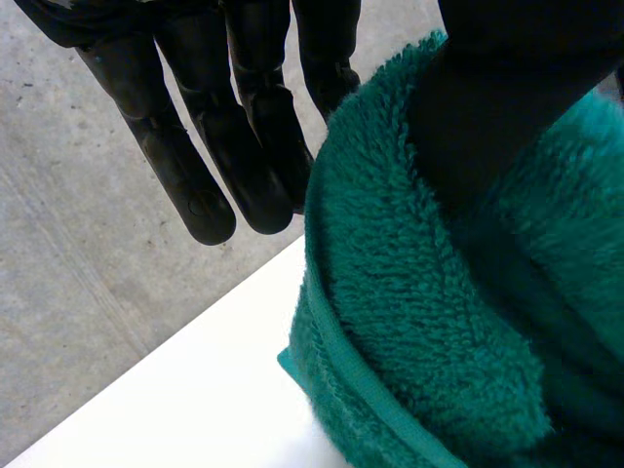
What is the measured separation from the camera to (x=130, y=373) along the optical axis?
0.576m

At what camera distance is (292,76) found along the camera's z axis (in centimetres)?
83.1

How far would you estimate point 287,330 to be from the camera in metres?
0.467

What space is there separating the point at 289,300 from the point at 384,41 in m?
0.830

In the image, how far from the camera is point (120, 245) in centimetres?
59.6

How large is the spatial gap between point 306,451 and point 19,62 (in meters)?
0.617

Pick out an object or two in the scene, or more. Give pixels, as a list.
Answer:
- cloth (419, 323)

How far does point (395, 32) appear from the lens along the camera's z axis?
1072 millimetres

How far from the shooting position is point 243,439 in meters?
0.330

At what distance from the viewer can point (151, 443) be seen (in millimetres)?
386

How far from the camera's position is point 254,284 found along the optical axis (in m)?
0.677

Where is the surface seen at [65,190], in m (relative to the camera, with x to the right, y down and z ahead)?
(-0.360, -0.068, 0.553)

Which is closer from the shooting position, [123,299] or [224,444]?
[224,444]

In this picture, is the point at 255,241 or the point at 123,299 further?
the point at 255,241

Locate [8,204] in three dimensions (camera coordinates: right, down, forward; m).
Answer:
(-0.410, -0.045, 0.510)

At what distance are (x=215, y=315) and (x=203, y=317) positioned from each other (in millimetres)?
33

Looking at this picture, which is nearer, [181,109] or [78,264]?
[78,264]

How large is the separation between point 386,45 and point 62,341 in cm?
101.1
